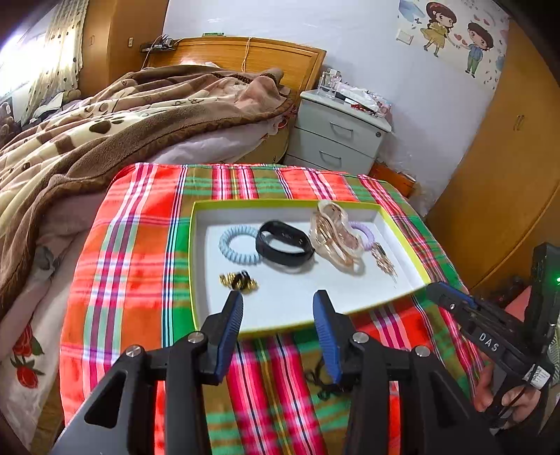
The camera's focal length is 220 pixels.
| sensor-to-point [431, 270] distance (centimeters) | 29 |
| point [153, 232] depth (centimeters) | 22 |
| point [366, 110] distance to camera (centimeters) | 79 |
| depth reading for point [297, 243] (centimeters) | 25 |
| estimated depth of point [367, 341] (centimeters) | 7 |
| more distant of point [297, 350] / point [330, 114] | point [330, 114] |
